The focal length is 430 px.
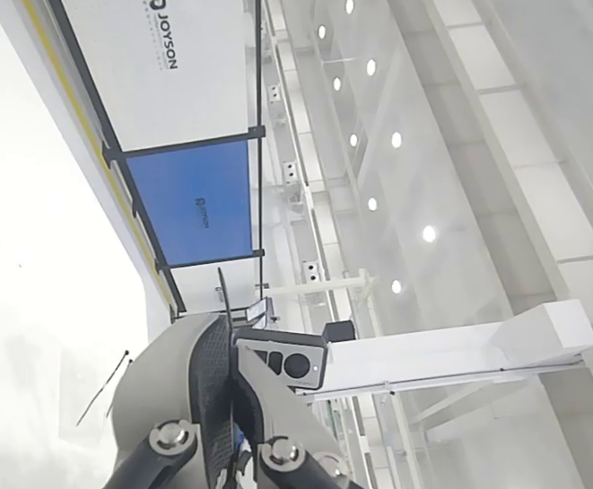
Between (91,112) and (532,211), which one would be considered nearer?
(91,112)

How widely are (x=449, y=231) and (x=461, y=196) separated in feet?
1.044

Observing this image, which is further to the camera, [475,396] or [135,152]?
[475,396]

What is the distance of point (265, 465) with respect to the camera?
0.076 m

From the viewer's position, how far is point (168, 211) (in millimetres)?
2961

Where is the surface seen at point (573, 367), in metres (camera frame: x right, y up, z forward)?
(1.980, -0.908, 3.128)

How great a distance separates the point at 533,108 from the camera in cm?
399.0

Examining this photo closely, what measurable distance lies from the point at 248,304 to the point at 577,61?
3.067 meters

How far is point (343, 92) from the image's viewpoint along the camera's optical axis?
6.063 metres

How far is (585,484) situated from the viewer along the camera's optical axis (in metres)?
2.886

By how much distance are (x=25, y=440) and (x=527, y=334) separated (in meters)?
3.397

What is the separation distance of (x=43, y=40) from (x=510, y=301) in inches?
144.73

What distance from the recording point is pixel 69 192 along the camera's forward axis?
0.467 metres

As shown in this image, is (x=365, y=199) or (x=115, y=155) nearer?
(x=115, y=155)

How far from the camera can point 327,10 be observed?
620.5cm

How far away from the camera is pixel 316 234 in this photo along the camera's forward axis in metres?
5.190

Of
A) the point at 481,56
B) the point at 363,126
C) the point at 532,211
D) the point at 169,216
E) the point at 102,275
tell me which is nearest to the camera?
the point at 102,275

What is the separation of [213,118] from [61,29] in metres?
0.850

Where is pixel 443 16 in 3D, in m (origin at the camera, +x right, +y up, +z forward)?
(1.263, 1.967, 4.527)

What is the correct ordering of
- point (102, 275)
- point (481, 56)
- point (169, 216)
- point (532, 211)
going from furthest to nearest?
point (481, 56) > point (532, 211) > point (169, 216) > point (102, 275)

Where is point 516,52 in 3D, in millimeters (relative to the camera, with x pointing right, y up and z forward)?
(1766, 1508, 4175)

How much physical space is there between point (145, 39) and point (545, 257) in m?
2.978

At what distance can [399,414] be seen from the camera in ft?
15.049
